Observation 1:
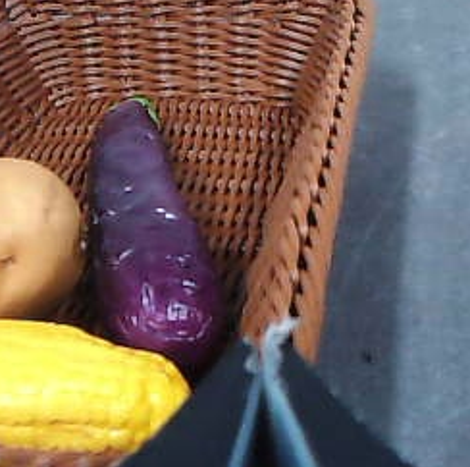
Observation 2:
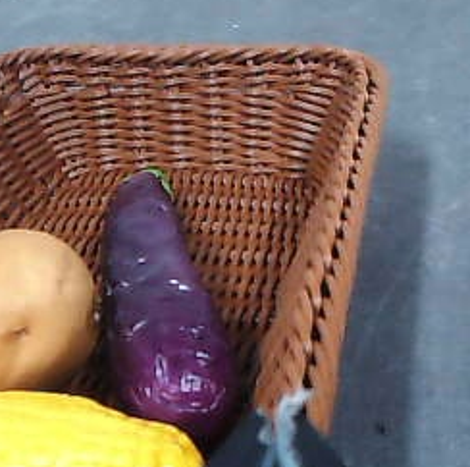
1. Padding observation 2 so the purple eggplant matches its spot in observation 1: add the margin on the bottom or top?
bottom
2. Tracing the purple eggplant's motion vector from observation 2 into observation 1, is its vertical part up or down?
up
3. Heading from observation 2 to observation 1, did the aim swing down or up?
down
